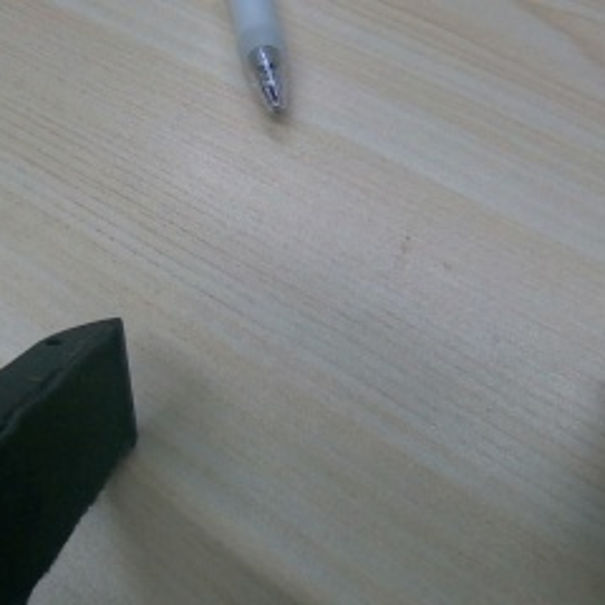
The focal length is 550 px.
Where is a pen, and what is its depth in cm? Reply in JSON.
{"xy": [260, 44], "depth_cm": 12.9}
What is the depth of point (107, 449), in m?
0.077
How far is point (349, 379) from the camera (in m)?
0.104
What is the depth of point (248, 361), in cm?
10.5
